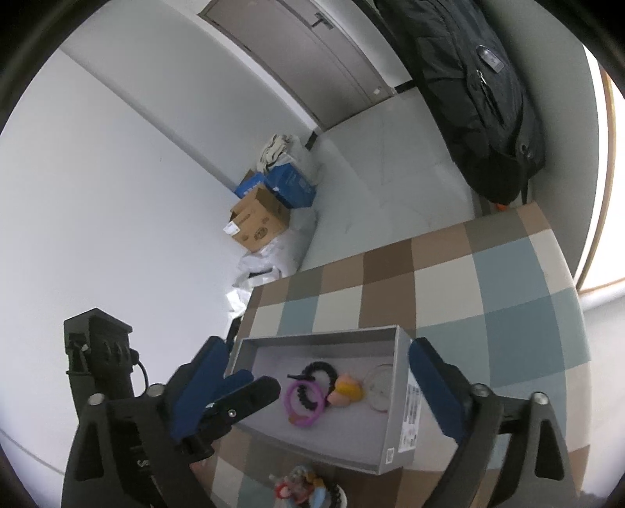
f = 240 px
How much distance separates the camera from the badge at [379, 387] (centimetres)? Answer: 18.8
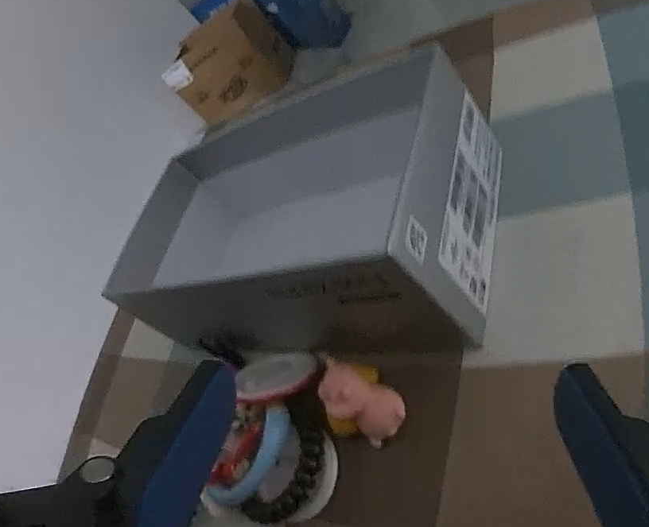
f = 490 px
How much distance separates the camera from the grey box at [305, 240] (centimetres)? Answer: 26.0
